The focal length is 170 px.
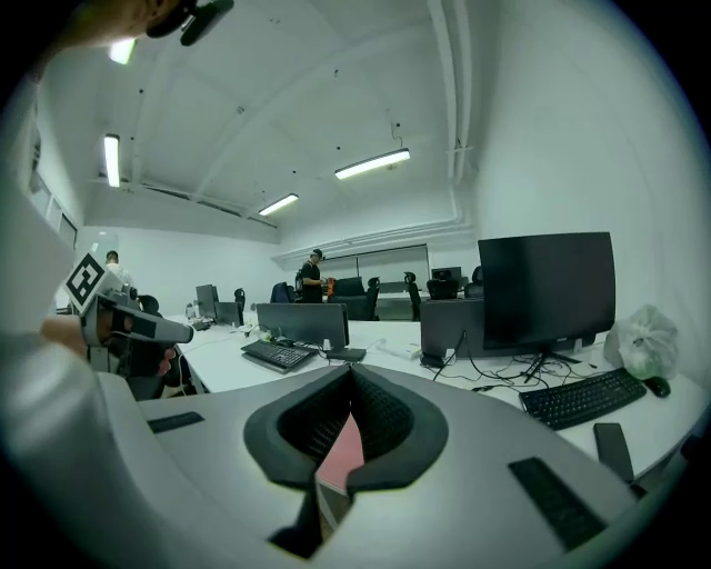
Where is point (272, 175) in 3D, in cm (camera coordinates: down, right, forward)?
(-225.6, -168.4, 297.6)

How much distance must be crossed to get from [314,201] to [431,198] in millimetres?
2937

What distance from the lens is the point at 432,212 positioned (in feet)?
10.008

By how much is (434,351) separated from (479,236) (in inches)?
122.38

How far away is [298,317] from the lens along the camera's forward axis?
3.266 feet

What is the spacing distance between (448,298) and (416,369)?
234.2cm

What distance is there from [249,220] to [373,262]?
152.35 inches

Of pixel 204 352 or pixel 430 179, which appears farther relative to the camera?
pixel 430 179

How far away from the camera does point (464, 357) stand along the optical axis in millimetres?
578

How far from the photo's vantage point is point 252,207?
159.23 inches

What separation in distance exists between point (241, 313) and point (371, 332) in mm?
1247

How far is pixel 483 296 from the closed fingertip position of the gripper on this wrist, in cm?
56.1

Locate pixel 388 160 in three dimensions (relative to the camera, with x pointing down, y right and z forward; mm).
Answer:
(-1783, 518, 2112)

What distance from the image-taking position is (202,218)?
3159 mm

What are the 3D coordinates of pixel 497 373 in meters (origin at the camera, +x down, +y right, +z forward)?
(0.323, 0.507, 0.436)

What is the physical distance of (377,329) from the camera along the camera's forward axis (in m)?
1.189

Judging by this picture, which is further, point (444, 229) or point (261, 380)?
point (444, 229)

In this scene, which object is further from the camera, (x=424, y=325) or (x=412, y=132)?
(x=412, y=132)

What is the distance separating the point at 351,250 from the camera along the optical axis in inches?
172.01

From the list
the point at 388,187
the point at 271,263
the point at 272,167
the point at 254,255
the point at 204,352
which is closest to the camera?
the point at 204,352

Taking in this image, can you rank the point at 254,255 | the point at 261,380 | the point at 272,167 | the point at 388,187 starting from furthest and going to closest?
the point at 254,255, the point at 388,187, the point at 272,167, the point at 261,380

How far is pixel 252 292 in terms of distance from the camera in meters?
4.228

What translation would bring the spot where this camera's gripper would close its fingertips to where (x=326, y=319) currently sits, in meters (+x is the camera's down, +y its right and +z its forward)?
(0.151, -0.140, 0.791)

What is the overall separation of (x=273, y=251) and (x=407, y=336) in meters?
5.134

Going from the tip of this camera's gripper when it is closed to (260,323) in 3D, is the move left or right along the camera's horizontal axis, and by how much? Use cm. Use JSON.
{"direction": "left", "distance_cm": 71.9}

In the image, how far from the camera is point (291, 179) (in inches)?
127.05

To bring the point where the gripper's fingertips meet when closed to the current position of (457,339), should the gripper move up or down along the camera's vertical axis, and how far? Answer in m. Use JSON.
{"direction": "down", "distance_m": 0.178}
